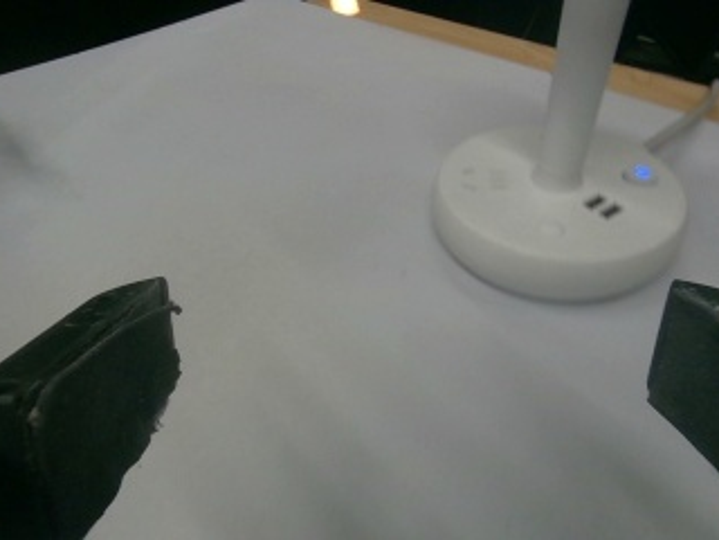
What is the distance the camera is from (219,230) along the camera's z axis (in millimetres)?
276

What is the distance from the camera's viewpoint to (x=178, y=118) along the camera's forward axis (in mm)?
380

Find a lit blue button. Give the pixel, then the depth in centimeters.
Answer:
(641, 174), 23.5 centimeters

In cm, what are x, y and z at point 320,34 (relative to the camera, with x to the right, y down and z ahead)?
(-4.0, -23.7, 49.2)

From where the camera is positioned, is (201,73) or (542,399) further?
(201,73)

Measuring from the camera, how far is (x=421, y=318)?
22.1cm

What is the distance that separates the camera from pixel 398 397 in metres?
0.193

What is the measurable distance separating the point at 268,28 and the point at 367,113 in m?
0.229

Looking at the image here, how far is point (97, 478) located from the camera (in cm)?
6.5

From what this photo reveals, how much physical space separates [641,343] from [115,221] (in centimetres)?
28.3

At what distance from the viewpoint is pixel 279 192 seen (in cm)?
29.9

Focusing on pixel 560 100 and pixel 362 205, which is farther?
pixel 362 205

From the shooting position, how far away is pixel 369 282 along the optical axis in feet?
0.785

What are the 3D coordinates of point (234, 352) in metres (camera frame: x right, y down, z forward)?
(-0.055, 0.036, 0.214)

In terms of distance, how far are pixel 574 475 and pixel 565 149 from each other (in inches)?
5.39

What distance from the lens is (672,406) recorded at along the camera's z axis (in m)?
0.082

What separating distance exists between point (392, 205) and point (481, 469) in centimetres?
15.7
